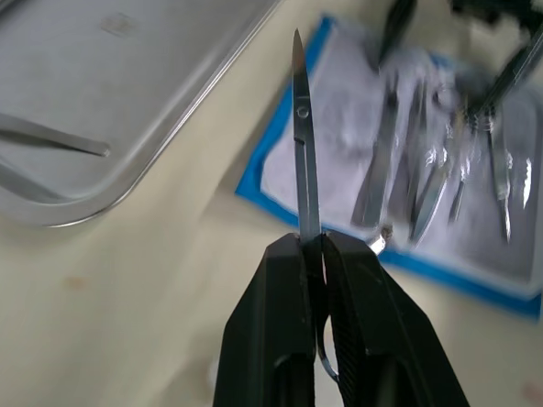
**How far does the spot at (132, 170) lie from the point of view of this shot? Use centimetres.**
22.0 centimetres or so.

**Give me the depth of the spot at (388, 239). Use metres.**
Depth: 0.206 metres.

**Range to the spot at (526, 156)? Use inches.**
It's roughly 9.3 inches from the lens.

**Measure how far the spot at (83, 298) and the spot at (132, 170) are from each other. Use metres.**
Looks like 0.078 metres.

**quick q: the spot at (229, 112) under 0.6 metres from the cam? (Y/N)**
Y

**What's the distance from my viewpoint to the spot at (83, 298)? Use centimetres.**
Somewhere near 18.6 centimetres.

